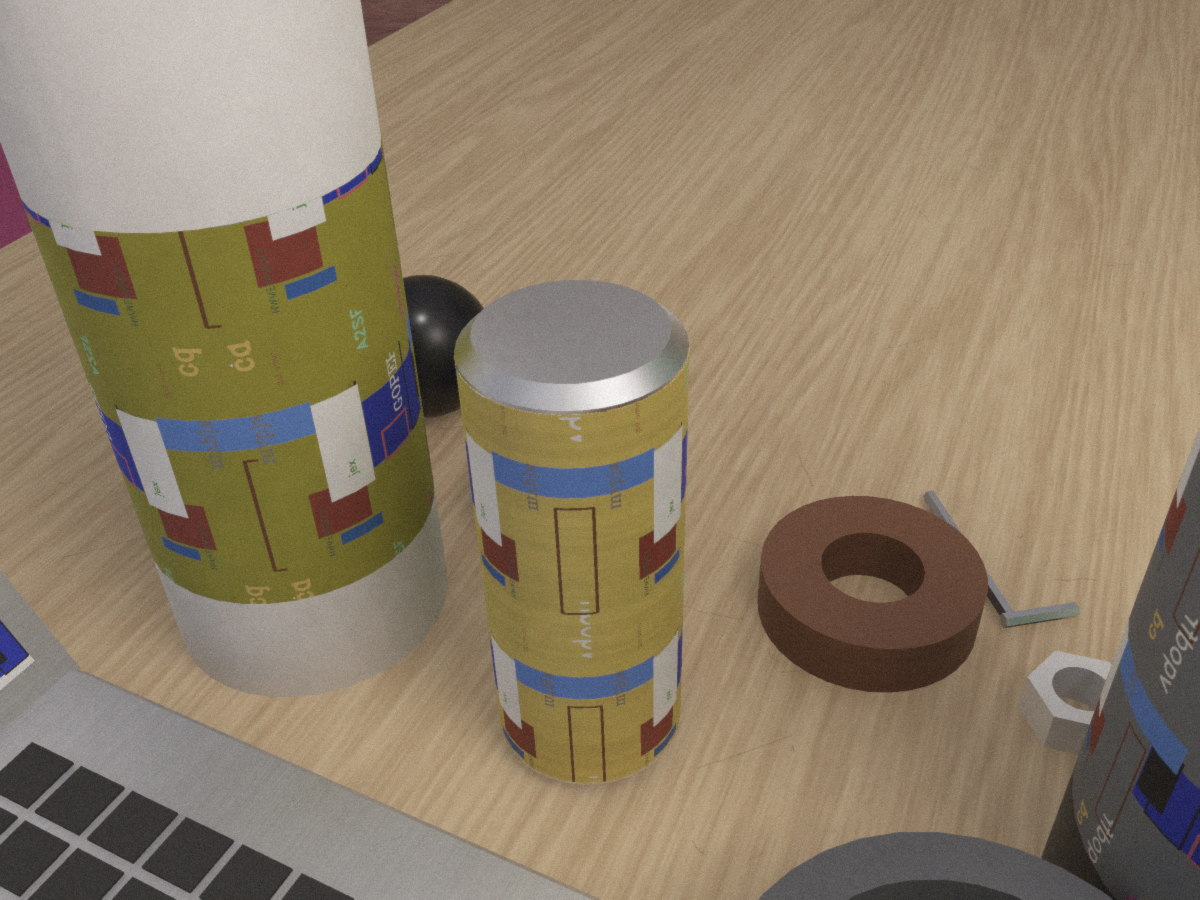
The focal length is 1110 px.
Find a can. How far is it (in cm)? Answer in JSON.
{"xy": [580, 520], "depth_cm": 24.8}
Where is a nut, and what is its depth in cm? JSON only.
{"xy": [1063, 683], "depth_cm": 32.7}
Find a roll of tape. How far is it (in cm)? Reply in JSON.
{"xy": [862, 629], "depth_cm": 32.9}
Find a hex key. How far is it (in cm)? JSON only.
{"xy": [997, 596], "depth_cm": 35.9}
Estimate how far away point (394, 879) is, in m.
0.28
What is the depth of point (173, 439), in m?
0.28
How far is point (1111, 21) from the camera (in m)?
0.85
